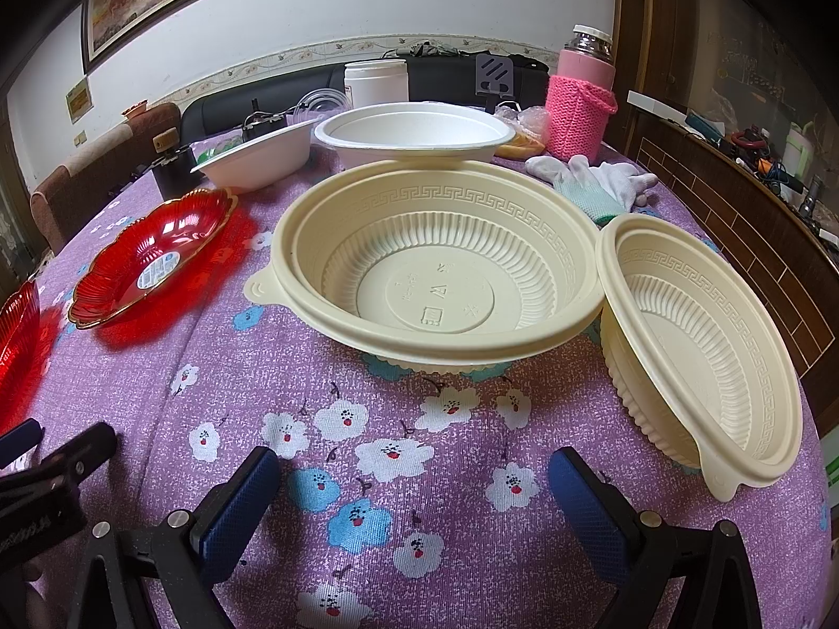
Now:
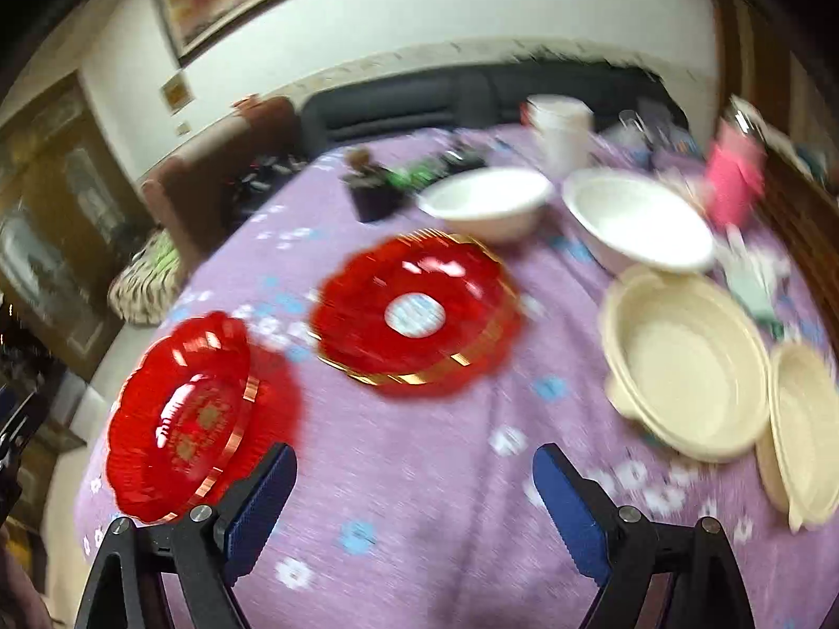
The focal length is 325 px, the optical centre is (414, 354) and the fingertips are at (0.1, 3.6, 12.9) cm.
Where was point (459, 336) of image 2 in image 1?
[172, 276]
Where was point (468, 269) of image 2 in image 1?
[211, 216]
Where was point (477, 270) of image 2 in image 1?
[215, 214]
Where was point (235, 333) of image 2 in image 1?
[14, 309]
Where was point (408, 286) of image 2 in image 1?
[165, 247]
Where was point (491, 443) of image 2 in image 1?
[168, 383]
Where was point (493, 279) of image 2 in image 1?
[223, 217]
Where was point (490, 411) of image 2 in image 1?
[178, 350]
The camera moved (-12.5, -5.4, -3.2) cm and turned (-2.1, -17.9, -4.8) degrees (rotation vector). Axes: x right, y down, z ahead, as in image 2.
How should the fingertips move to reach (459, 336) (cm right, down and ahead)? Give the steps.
In image 1: (172, 276)
Lens distortion: too large to triangulate
Depth by eye ≈ 24.1 cm
Right of the camera = (x − centre x) × depth ÷ focal length = (459 − 414) × 24.1 ÷ 325 = 3.3 cm
Down from the camera = (y − centre y) × depth ÷ focal length = (336 − 354) × 24.1 ÷ 325 = -1.3 cm
Offset = (right, down, depth) − fingertips = (3.3, -1.3, 24.1) − (0.1, 3.6, 12.9) = (3.2, -4.9, 11.2) cm
Would closing now pinch that exact spot? no
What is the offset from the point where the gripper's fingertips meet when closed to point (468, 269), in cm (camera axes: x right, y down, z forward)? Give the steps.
In image 1: (211, 216)
Lens distortion: too large to triangulate
Depth by eye ≈ 26.2 cm
Right of the camera ≈ 4.5 cm
Down from the camera ≈ -7.1 cm
Offset = (right, down, depth) − fingertips = (4.5, -7.1, 26.2) − (0.1, 3.6, 12.9) = (4.4, -10.7, 13.3) cm
Would closing now pinch that exact spot? no
